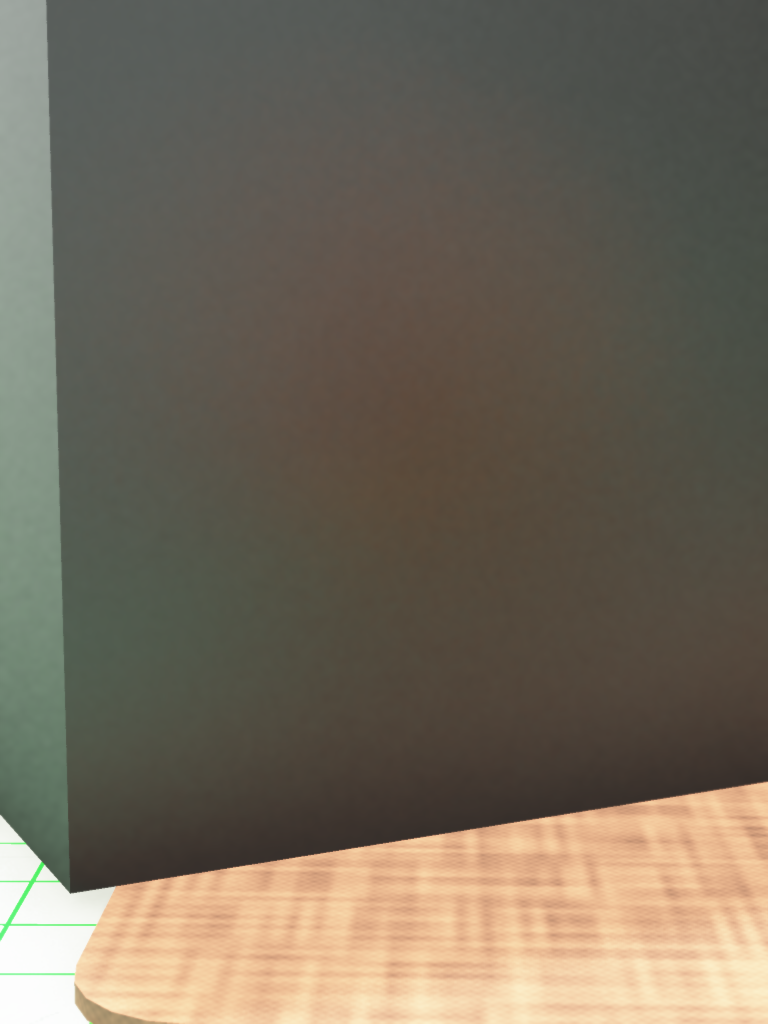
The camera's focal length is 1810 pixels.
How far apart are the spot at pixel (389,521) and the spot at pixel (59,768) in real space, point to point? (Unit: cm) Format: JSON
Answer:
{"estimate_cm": 5.2}
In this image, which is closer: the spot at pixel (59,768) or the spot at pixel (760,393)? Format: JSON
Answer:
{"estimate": "spot at pixel (59,768)"}
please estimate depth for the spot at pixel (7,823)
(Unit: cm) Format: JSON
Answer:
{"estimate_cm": 25.7}
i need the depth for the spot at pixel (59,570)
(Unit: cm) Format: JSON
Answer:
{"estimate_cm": 21.7}
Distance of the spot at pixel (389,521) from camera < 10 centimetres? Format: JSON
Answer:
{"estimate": false}
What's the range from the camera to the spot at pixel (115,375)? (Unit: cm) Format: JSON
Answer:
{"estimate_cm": 21.6}
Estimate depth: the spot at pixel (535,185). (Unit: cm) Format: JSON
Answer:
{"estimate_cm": 23.7}
